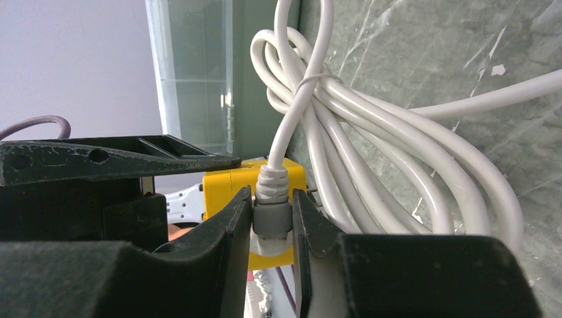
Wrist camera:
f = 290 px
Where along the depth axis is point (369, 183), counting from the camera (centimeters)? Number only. 13.4
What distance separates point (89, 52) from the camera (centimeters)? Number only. 55.6
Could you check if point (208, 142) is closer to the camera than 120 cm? Yes.
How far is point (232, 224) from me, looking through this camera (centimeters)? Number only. 9.5
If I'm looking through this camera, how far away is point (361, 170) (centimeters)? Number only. 13.6
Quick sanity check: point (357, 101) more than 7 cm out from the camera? Yes.
